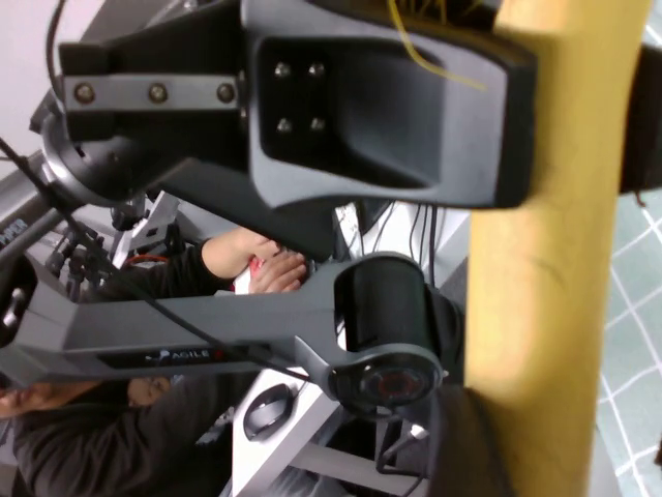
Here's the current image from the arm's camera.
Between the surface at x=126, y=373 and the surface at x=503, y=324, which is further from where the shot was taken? The surface at x=126, y=373.
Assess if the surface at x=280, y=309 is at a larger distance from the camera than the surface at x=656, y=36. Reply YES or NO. NO.
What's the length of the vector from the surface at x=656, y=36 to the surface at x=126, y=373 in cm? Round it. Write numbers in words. Forty-seven centimetres.
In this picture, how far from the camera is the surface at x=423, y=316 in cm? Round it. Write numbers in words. Forty-one centimetres.
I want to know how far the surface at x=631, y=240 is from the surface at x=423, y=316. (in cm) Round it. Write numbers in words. Seventeen centimetres.
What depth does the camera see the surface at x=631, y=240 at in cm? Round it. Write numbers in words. Forty-five centimetres.
